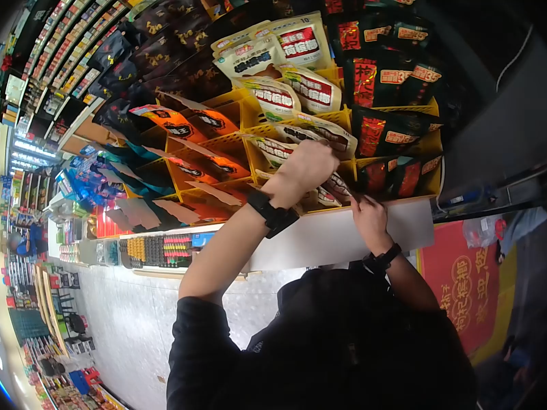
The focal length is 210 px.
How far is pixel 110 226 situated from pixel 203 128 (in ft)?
2.257

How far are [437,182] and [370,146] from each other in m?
0.239

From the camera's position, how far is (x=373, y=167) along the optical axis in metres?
0.434

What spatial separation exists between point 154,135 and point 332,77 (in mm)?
561

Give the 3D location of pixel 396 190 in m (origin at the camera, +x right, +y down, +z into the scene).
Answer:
(0.328, -0.040, 0.490)

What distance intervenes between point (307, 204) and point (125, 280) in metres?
2.576

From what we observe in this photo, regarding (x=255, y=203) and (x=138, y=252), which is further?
(x=138, y=252)

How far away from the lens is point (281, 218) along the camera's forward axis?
332 mm

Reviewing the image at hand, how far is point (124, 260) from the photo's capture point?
29.54 inches

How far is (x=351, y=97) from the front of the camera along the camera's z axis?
414mm

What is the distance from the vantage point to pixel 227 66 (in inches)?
15.52

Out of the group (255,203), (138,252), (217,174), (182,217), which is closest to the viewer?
(255,203)

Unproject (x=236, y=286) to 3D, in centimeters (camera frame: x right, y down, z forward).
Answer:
(-28.5, 63.5, 153.3)

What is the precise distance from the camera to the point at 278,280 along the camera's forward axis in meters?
1.469

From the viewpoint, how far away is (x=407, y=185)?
0.457 meters

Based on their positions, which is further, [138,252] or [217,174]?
[138,252]

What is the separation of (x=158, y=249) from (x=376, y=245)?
680 mm

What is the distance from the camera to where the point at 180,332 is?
0.767 feet

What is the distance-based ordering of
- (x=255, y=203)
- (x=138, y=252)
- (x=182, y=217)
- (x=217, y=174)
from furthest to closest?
(x=138, y=252) → (x=217, y=174) → (x=182, y=217) → (x=255, y=203)

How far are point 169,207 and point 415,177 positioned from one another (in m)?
0.617

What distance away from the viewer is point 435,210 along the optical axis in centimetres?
108.5

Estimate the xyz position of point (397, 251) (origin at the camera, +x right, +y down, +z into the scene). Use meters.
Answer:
(0.274, 0.101, 0.399)
